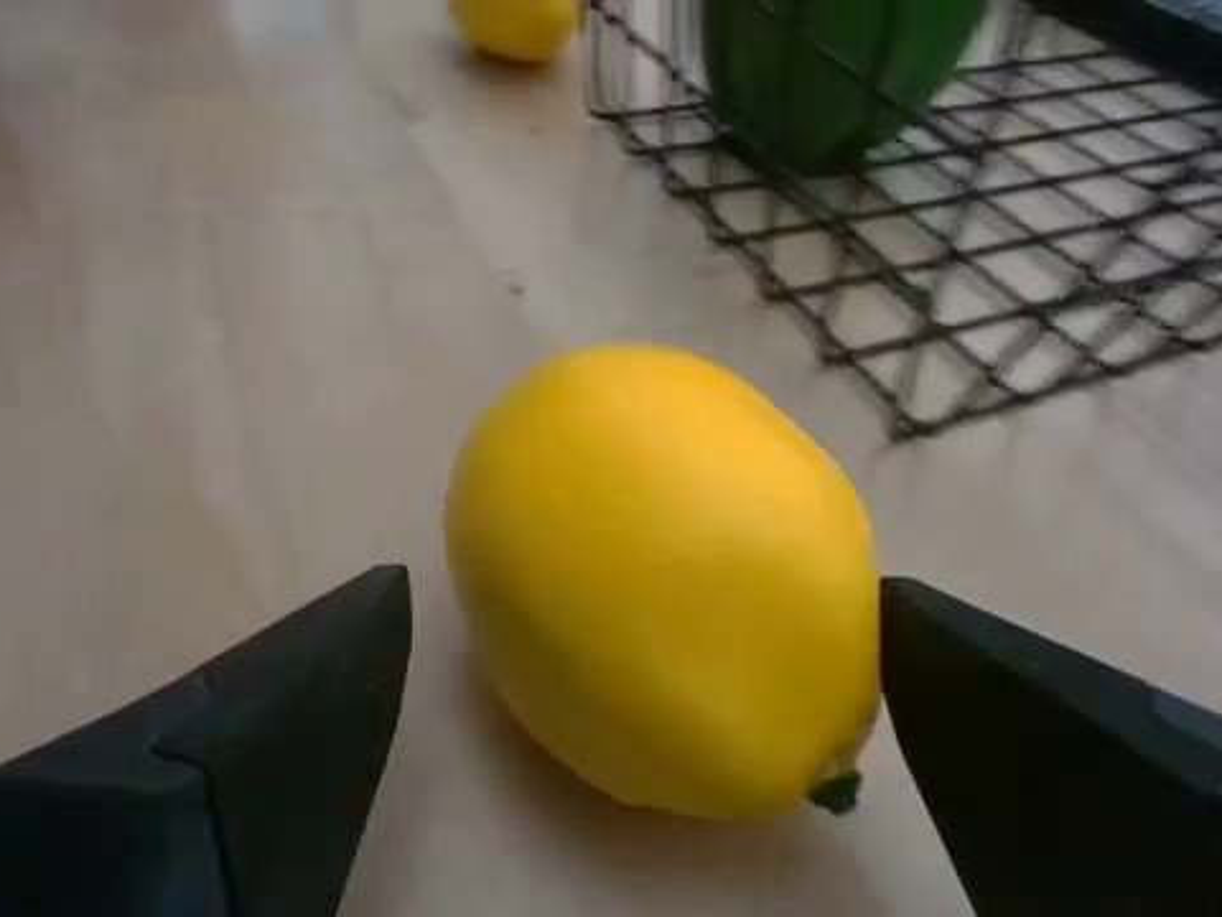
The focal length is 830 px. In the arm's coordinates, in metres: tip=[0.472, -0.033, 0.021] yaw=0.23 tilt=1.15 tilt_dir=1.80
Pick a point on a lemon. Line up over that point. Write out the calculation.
Lemon: pixel (658, 523)
Spot straight below the gripper: (654, 605)
Offset right in the image ≈ -0.001 m
Offset up in the image ≈ -0.002 m
Image right, in the arm's axes = (cos(yaw), sin(yaw)) = (cos(0.23), sin(0.23)) = (0.974, 0.228)
Image up, in the arm's axes = (-sin(yaw), cos(yaw)) = (-0.228, 0.974)
Move = offset right × image right + offset up × image up = -0.001 × (0.974, 0.228) + (-0.002) × (-0.228, 0.974) = (-0.001, -0.002) m
Goal = tip + move = (0.472, -0.033) + (-0.001, -0.002) = (0.471, -0.035) m
Length of the move = √((-0.001)² + (-0.002)²) = 0.002 m
Lined up before moving (within 0.02 m)? 0.002 < 0.02, so yes
